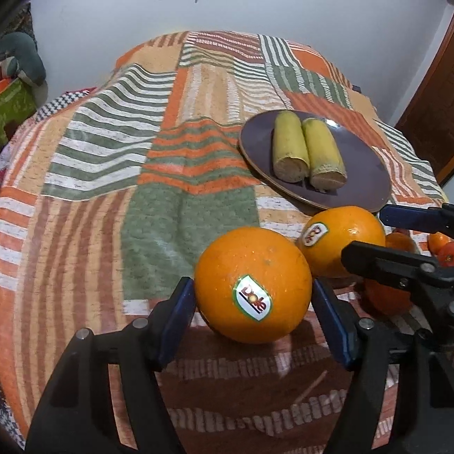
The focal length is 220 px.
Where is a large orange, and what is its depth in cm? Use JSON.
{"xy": [253, 279], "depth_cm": 9.5}
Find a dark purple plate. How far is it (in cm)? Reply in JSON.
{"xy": [367, 188], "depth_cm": 22.4}
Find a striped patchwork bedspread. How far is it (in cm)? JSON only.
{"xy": [118, 188], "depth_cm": 16.3}
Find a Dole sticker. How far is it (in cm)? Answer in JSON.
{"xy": [253, 300], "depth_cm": 9.2}
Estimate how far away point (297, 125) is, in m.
0.23
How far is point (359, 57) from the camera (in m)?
1.11
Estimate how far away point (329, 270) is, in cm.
12.9
